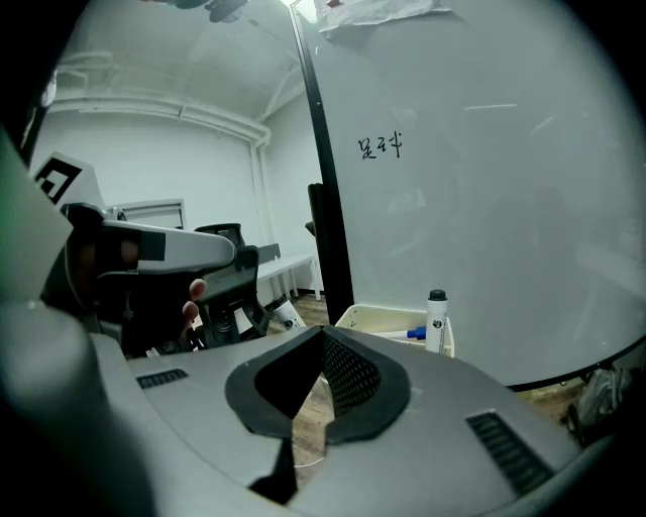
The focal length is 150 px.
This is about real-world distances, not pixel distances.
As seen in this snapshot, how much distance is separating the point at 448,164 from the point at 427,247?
8.8 centimetres

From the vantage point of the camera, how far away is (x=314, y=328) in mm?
100

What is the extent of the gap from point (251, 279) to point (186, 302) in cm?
102.0

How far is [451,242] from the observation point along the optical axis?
12.8 centimetres

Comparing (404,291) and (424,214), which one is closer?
(424,214)

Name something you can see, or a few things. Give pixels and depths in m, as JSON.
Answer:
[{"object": "tray", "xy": [380, 319], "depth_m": 0.182}, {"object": "whiteboard marker", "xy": [436, 321], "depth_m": 0.099}]

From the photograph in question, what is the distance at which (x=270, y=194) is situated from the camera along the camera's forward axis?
2.50 meters

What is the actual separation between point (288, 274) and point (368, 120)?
2.79 meters

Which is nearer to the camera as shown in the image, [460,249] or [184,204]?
[460,249]

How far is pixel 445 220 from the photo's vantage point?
12.6cm

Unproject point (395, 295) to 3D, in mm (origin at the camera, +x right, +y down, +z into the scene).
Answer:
(87, 48, 173)

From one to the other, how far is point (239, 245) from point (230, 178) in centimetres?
172.2

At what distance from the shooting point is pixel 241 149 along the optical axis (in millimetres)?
2052

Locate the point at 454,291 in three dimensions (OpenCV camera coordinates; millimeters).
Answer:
(143, 38, 134)

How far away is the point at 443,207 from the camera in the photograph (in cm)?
12.5

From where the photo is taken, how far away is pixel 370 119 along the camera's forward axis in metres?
0.14

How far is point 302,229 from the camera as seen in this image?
7.900ft
